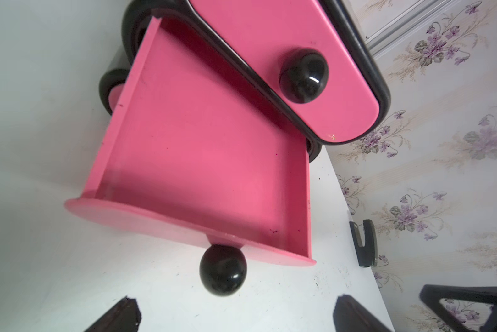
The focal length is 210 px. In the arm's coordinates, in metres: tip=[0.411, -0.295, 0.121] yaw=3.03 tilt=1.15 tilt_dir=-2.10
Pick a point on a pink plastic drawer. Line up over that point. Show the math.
Pink plastic drawer: pixel (198, 176)
Where the gripper would land: (142, 310)
Gap right in the image ≈ -0.005 m (measured in the arm's xy plane; from this camera angle, the point appears right of the landing spot)
Gap up in the image ≈ 0.081 m
Image right, in the arm's axes = (cos(yaw), sin(yaw)) = (cos(3.03), sin(3.03)) = (-0.994, 0.111)
Image up, in the arm's axes = (-sin(yaw), cos(yaw)) = (-0.111, -0.994)
Move = gap right × image right + gap up × image up = -0.005 × (-0.994, 0.111) + 0.081 × (-0.111, -0.994) = (-0.004, -0.081) m
Target = tip + move = (0.411, -0.295) + (-0.004, -0.081) = (0.407, -0.376) m
Length of the move = √((-0.004)² + (-0.081)²) = 0.081 m
Lined up already (within 0.02 m)? 0.081 ≥ 0.02, so no
